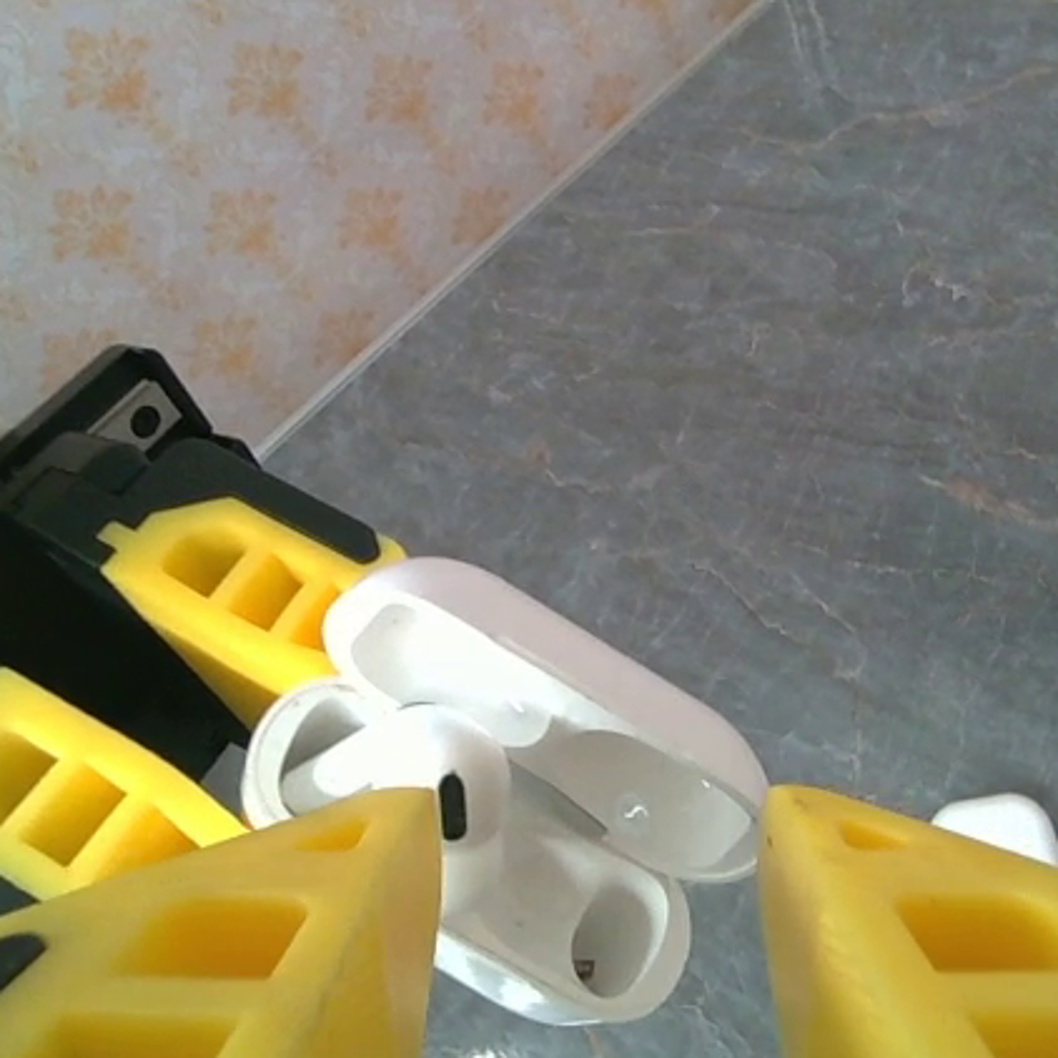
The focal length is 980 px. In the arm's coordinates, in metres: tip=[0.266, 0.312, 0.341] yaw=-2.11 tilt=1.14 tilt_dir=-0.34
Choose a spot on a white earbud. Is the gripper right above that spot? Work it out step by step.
White earbud: at (427, 745)
Going straight down, the gripper lands: below the picture
Gap right in the picture ≈ -0.025 m
Gap up in the picture ≈ 0.014 m
Picture right, in the arm's axes = (cos(yaw), sin(yaw)) = (cos(-2.11), sin(-2.11)) = (-0.513, -0.858)
Picture up, in the arm's axes = (-sin(yaw), cos(yaw)) = (0.858, -0.513)
Move = gap right · picture right + gap up · picture up = -0.025 · (-0.513, -0.858) + 0.014 · (0.858, -0.513) = (0.025, 0.014) m
Target = tip + move = (0.266, 0.312) + (0.025, 0.014) = (0.291, 0.326) m
Distance to move = √(0.025² + 0.014²) = 0.029 m
Lined up (within 0.02 m)? 0.029 ≥ 0.02, so no
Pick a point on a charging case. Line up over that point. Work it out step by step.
Charging case: at (640, 793)
Going straight down, the gripper lands: below the picture
Gap right in the picture ≈ -0.006 m
Gap up in the picture ≈ 0.013 m
Picture right, in the arm's axes = (cos(yaw), sin(yaw)) = (cos(-2.11), sin(-2.11)) = (-0.513, -0.858)
Picture up, in the arm's axes = (-sin(yaw), cos(yaw)) = (0.858, -0.513)
Move = gap right · picture right + gap up · picture up = -0.006 · (-0.513, -0.858) + 0.013 · (0.858, -0.513) = (0.014, -0.002) m
Target = tip + move = (0.266, 0.312) + (0.014, -0.002) = (0.280, 0.310) m
Distance to move = √(0.014² + (-0.002)²) = 0.014 m
Lined up already (within 0.02 m)? 0.014 < 0.02, so yes
